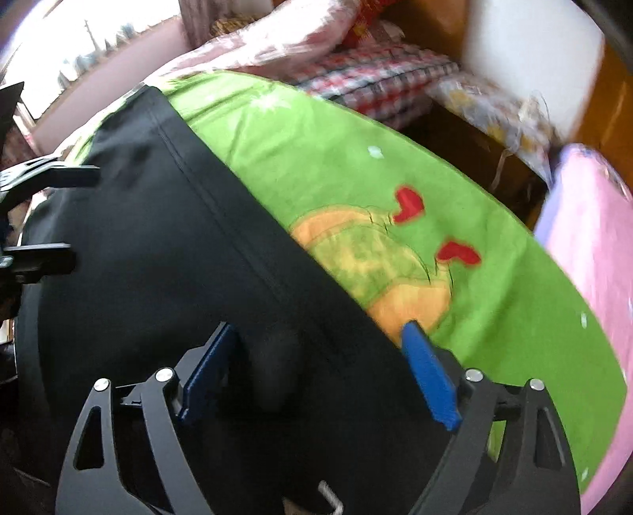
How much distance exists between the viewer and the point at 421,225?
0.515 feet

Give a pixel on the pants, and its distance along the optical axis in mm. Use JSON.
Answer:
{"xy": [158, 238], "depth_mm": 157}

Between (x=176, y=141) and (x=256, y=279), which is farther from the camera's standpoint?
(x=176, y=141)

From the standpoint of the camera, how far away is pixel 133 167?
0.20 metres

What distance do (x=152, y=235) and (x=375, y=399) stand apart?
0.19m

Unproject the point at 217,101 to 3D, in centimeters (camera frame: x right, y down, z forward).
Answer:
(-14.9, -23.8, 28.0)

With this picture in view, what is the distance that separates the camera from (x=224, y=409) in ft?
0.37

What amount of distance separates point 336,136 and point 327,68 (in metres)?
0.75

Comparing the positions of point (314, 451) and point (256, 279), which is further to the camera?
point (256, 279)

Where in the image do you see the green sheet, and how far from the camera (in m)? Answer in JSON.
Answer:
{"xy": [396, 159], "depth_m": 0.187}

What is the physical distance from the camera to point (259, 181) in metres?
0.19

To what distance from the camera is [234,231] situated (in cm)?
15.7

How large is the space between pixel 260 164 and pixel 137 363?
0.18 meters

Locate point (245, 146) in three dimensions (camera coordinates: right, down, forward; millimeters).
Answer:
(-71, -114, 213)

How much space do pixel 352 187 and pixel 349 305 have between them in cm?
8.9

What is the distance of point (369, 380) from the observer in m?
0.12

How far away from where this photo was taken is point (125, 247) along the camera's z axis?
155 mm

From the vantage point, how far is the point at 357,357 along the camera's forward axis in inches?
4.90

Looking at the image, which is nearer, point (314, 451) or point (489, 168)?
point (314, 451)
